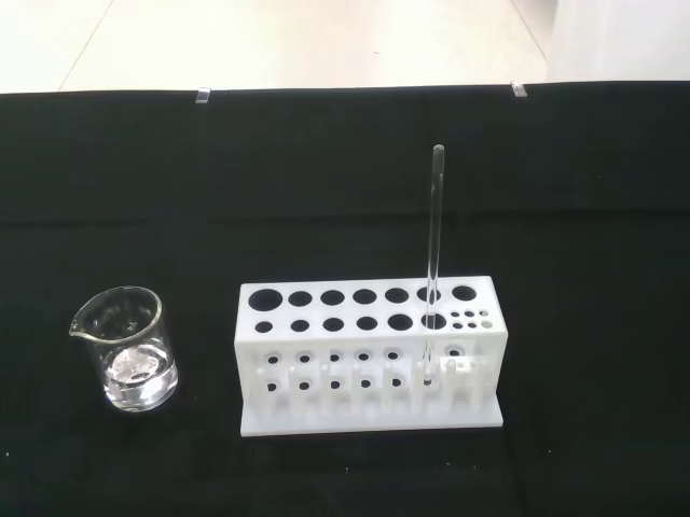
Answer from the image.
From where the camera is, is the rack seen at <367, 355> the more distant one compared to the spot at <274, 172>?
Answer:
Nope
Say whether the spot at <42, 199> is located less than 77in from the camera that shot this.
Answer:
Yep
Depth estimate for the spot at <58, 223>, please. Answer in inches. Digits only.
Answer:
31.7
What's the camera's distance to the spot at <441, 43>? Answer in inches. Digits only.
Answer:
112.0
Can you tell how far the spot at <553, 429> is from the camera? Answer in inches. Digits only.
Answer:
23.0
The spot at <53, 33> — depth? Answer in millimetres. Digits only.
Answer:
2901
